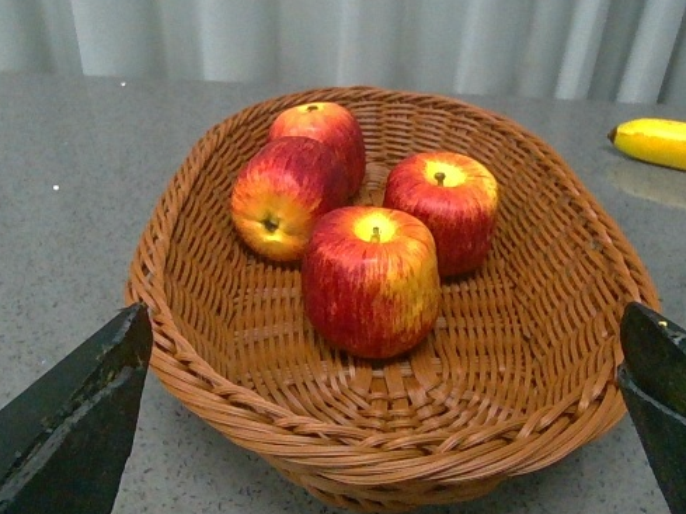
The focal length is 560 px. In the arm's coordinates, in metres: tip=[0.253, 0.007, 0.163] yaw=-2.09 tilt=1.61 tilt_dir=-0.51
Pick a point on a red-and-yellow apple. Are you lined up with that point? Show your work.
Red-and-yellow apple: at (291, 183)
Where the gripper would land if lowered vertically: below the picture
Gap right in the picture ≈ -0.026 m
Gap up in the picture ≈ 0.197 m
Picture right, in the arm's axes = (cos(yaw), sin(yaw)) = (cos(-2.09), sin(-2.09)) = (-0.496, -0.868)
Picture up, in the arm's axes = (-sin(yaw), cos(yaw)) = (0.868, -0.496)
Move = gap right · picture right + gap up · picture up = -0.026 · (-0.496, -0.868) + 0.197 · (0.868, -0.496) = (0.184, -0.075) m
New position = tip + move = (0.253, 0.007) + (0.184, -0.075) = (0.437, -0.068) m
Length of the move = √(0.184² + (-0.075)²) = 0.199 m
Lined up (within 0.02 m)? 0.199 ≥ 0.02, so no
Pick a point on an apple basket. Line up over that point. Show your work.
Apple basket: at (509, 386)
Where the gripper would land if lowered vertically: below the picture
Gap right in the picture ≈ 0.081 m
Gap up in the picture ≈ 0.110 m
Picture right, in the arm's axes = (cos(yaw), sin(yaw)) = (cos(-2.09), sin(-2.09)) = (-0.496, -0.868)
Picture up, in the arm's axes = (-sin(yaw), cos(yaw)) = (0.868, -0.496)
Move = gap right · picture right + gap up · picture up = 0.081 · (-0.496, -0.868) + 0.110 · (0.868, -0.496) = (0.055, -0.125) m
New position = tip + move = (0.253, 0.007) + (0.055, -0.125) = (0.308, -0.118) m
Length of the move = √(0.055² + (-0.125)²) = 0.137 m
Lined up to begin with (within 0.02 m)? 0.137 ≥ 0.02, so no
